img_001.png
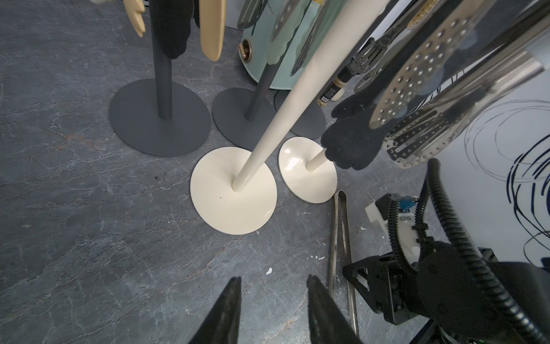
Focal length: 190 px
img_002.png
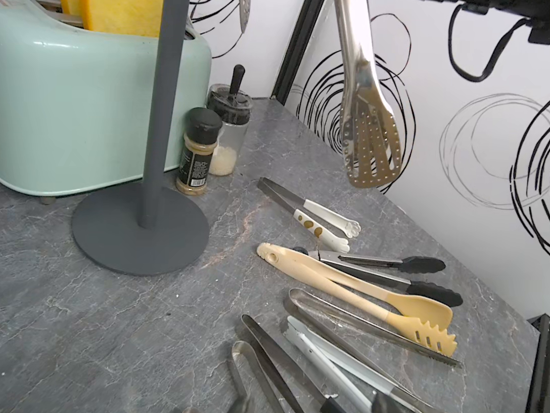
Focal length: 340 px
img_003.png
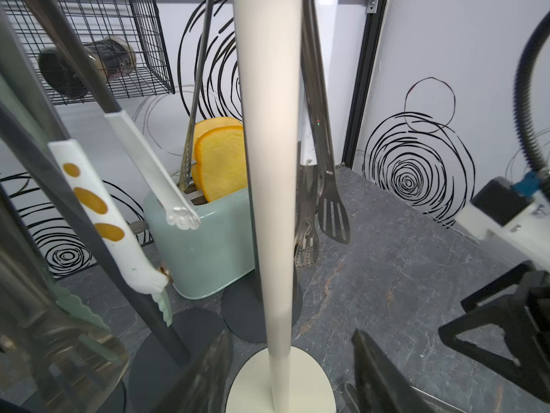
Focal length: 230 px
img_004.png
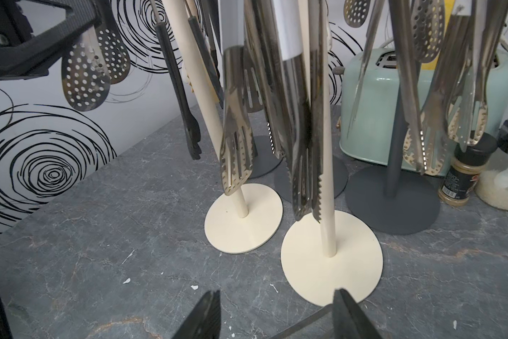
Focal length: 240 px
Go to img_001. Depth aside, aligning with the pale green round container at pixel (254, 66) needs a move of 37 mm to the left and 93 mm up.
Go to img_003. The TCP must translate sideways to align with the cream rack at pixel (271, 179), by 6 mm to the left.
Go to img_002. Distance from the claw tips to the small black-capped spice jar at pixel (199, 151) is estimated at 374 mm.
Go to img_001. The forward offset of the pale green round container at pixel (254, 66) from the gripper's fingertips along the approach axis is 374 mm.
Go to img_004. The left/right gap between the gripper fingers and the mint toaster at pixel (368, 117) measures 147 mm to the right.
